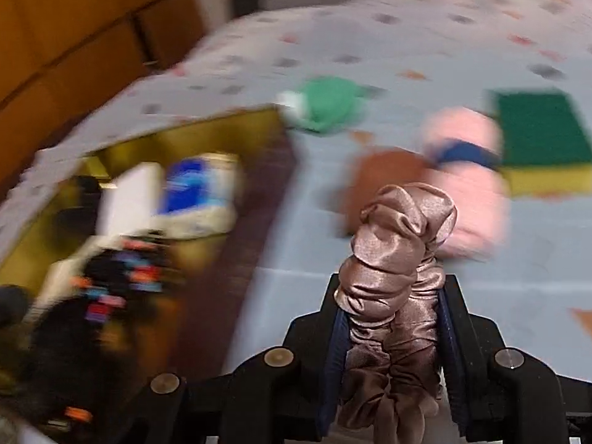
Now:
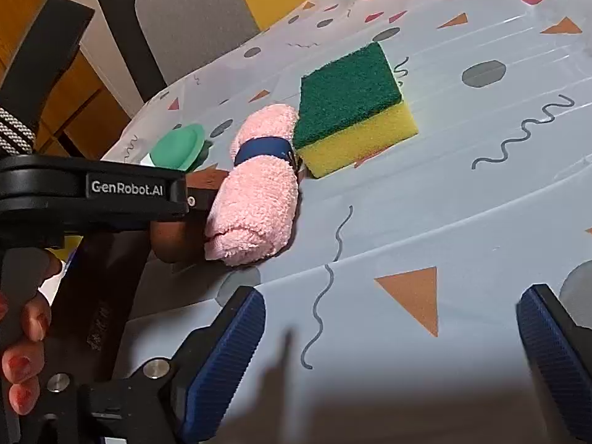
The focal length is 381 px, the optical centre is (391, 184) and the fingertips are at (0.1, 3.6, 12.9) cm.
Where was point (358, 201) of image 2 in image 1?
[552, 237]
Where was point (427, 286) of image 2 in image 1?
out of view
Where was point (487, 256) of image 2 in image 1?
out of view
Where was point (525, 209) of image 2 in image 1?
out of view
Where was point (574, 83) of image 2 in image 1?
out of view
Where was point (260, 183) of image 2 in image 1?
[488, 195]
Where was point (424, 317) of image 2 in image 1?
out of view
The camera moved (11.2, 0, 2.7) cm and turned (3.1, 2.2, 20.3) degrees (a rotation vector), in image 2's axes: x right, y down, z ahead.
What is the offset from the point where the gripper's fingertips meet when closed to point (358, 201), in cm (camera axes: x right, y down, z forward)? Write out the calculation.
Match in image 1: (552, 237)
Lens distortion: noticeable, but triangulation still works here
Without the rotation = (552, 237) rotated by (-3.1, -2.2, -20.3) degrees = (548, 201)
Disparity in x = 548 - 358 = 190 px
Pixels from centre = 548 - 391 = 157 px
Depth = (focal length * move right - pixels from centre * move ahead) / disparity = (381 * 11.2 - 157 * 2.7) / 190 = (4267.2 - 423.9) / 190 = 3843.3 / 190 = 20.2 cm
Right of the camera = (x - centre x) * depth / focal length = (358 - 391) * 20.2 / 381 = -1.7 cm
Down from the camera = (y - centre y) * depth / focal length = (201 - 184) * 20.2 / 381 = 0.9 cm
From the fingertips = (right, down, depth) - fingertips = (-1.7, 0.9, 20.2) - (0.1, 3.6, 12.9) = (-1.8, -2.7, 7.3) cm
Between the fingers? no
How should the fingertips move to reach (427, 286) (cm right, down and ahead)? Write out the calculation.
Match in image 1: out of view, so can't triangulate
Estimated depth ~ 14.0 cm
Right of the camera = (x - centre x) * depth / focal length = (427 - 391) * 14.0 / 381 = 1.3 cm
Down from the camera = (y - centre y) * depth / focal length = (286 - 184) * 14.0 / 381 = 3.7 cm
From the fingertips = (right, down, depth) - fingertips = (1.3, 3.7, 14.0) - (0.1, 3.6, 12.9) = (1.2, 0.1, 1.1) cm
Between the fingers? maybe
